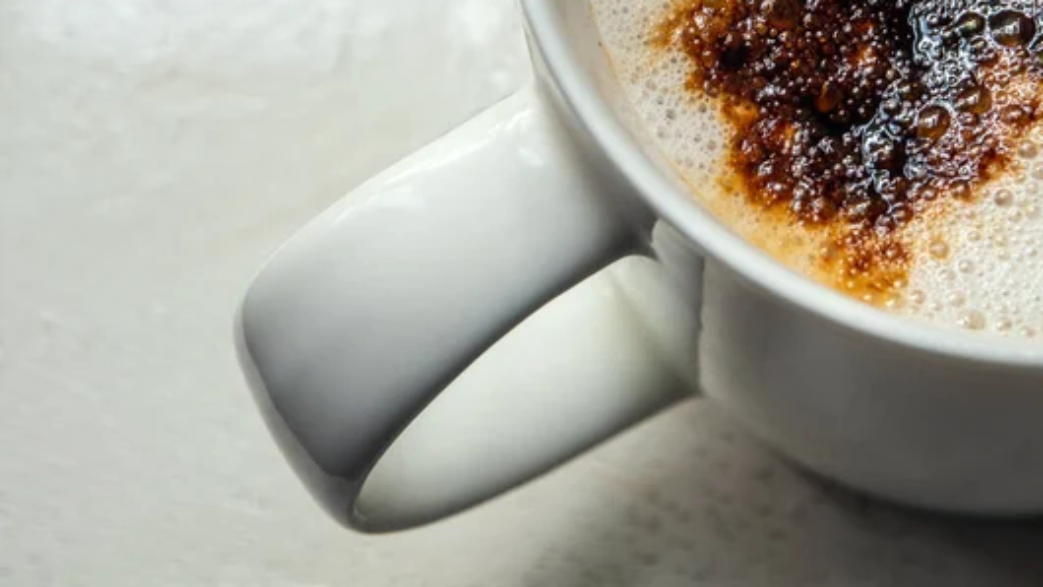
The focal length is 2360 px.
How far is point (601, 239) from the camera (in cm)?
23.5
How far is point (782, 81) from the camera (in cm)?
26.1
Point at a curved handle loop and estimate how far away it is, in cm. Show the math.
Position in the image: (439, 322)
Edge pixels: (302, 475), (597, 176)
Apparent span = √((597 - 302)² + (475 - 176)²) = 420 px
Actual span ≈ 4.2 cm
Distance from the camera = focal length · actual span / apparent span = 2360 · 4.2 / 420 = 23.6 cm
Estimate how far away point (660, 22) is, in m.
0.265
